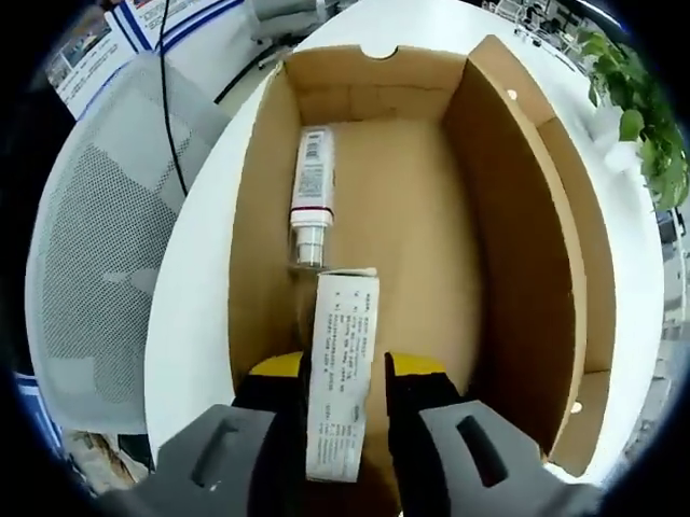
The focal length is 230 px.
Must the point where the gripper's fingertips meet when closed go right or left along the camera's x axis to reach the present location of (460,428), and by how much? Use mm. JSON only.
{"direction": "right", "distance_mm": 25}

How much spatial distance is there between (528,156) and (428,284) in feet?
0.366

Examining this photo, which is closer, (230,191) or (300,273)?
(300,273)

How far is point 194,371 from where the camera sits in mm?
150

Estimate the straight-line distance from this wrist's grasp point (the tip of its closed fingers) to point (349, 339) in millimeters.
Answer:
42

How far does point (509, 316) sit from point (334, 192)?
0.517ft

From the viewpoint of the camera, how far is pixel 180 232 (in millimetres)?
182

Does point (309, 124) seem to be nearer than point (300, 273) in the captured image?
No

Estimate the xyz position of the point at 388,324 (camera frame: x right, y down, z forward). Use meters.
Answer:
(0.029, 0.048, 0.149)

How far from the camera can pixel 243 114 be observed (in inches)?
8.50

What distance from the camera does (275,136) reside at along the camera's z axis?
12.5cm

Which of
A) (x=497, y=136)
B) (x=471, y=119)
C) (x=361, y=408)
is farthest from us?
(x=471, y=119)

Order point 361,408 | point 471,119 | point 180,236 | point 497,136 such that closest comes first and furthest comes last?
point 361,408 → point 497,136 → point 471,119 → point 180,236

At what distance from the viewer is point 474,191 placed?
0.508 feet

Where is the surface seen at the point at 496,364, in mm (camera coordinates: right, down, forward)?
(108, 78, 123)

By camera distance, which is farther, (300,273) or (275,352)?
(300,273)

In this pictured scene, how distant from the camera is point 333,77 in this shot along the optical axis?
14.1 cm

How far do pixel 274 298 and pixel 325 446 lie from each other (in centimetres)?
8.4

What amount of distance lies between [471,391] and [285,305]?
0.153 metres

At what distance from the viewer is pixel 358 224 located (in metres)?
0.167

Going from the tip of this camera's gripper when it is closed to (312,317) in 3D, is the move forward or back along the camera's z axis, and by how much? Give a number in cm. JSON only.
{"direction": "forward", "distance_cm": 2.6}

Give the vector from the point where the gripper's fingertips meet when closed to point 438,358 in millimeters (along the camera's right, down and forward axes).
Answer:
(55, 18, 14)

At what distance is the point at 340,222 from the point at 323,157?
0.164 feet

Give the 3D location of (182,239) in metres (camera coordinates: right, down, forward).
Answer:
(-0.158, -0.015, 0.180)

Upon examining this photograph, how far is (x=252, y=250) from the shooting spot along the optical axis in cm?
10.3

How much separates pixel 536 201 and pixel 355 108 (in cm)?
16.6

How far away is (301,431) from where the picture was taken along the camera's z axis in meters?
0.063
